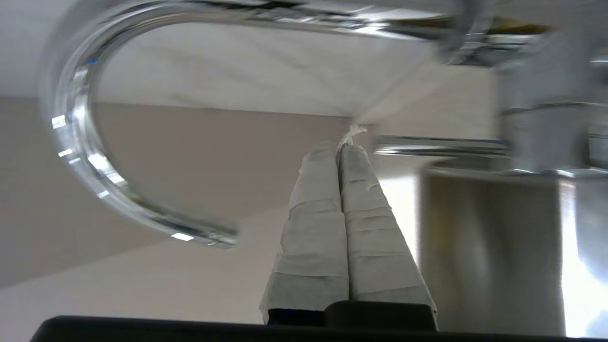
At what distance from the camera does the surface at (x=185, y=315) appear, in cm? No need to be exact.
about 52cm
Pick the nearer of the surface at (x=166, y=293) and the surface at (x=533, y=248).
the surface at (x=533, y=248)
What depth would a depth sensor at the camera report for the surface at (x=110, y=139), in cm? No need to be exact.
about 52cm
